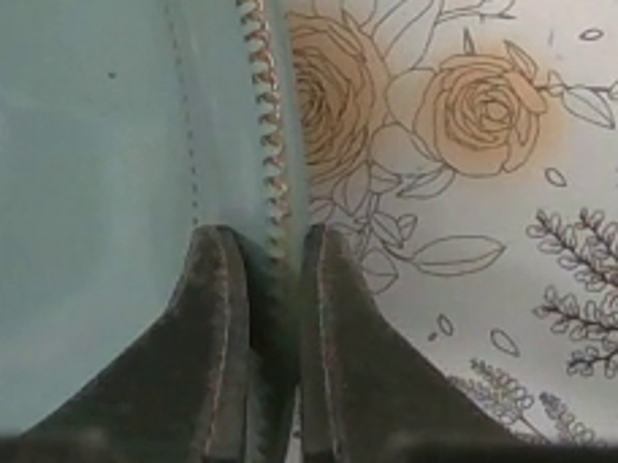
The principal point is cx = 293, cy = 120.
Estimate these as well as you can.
Where is the flower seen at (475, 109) located with respect to the camera? Answer as x, y, z in mm, with axes x right, y down, z forward.
(38, -2, 225)
